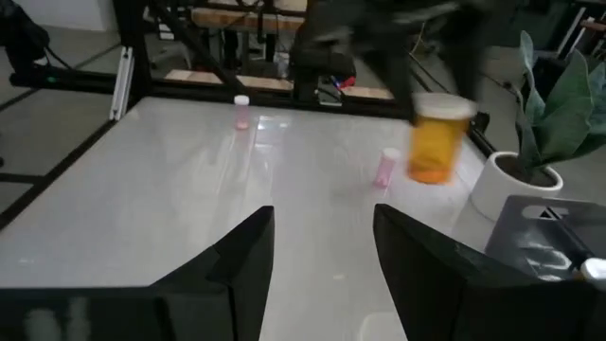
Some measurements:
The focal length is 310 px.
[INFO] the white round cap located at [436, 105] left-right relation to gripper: right
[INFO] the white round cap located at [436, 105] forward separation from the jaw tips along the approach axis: 132 mm
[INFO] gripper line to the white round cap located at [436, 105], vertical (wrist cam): 20 mm up
